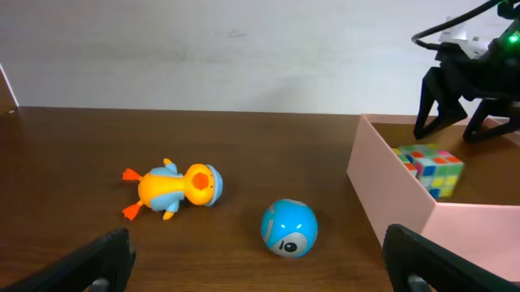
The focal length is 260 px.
So that the arms' paths don't cross, which object should the left-hand arm in the image handle, the orange-and-blue toy or the multicoloured cube seen at (439, 166)?
1) the multicoloured cube
2) the orange-and-blue toy

2

To move the multicoloured cube seen at (439, 166) toward the frame edge it is already nearest, should the wrist yaw right or left?
1) left
2) right

1

Using clock directions with 12 straight ahead, is the orange-and-blue toy nearer 9 o'clock or 3 o'clock for someone in front of the camera facing it?
1) 3 o'clock
2) 9 o'clock

1

